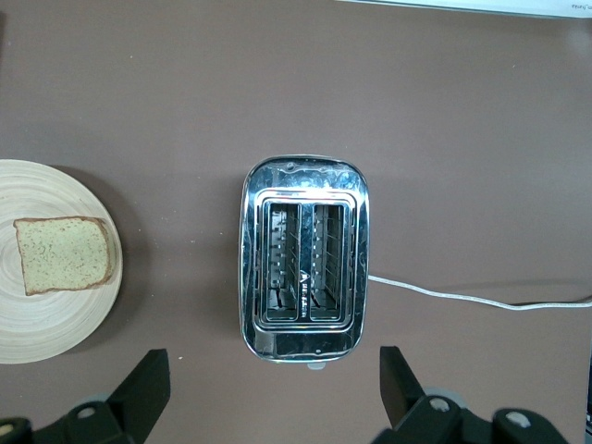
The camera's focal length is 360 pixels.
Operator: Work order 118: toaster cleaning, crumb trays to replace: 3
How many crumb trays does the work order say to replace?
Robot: The work order says to replace 3 crumb trays.
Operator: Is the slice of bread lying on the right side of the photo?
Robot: No, the slice of bread is on the left side of the photo.
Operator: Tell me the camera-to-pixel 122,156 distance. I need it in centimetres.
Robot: 56.9 cm
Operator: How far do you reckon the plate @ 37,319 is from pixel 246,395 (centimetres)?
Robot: 35.3 cm
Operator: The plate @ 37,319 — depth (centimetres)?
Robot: 55.2 cm
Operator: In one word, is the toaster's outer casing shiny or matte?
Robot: Shiny
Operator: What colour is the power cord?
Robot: The power cord is white.
